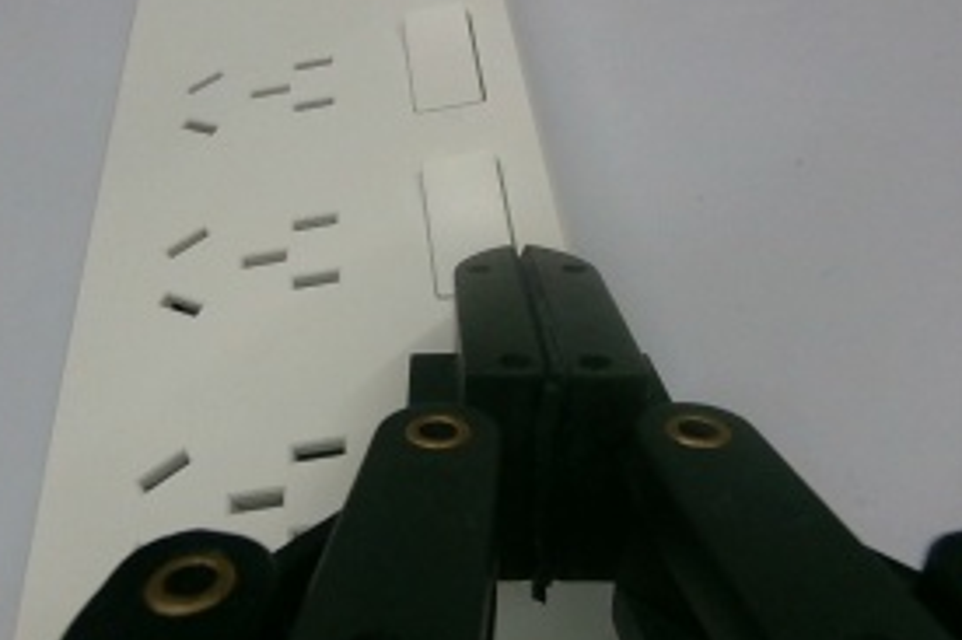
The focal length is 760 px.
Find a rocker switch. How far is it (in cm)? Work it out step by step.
Pixel: (467, 222)
Opposite edges: (429, 230), (508, 217)
Size in the image = sqrt((508 - 429)^2 + (230 - 217)^2) = 80 px
Real size ≈ 1.4 cm
Distance = focal length * real size / size in the image = 760 * 1.4 / 80 = 13.3 cm
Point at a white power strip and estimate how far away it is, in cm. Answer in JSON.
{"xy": [264, 260], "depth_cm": 13.4}
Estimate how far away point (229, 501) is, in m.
0.111
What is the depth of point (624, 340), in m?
0.090
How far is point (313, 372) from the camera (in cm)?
12.1
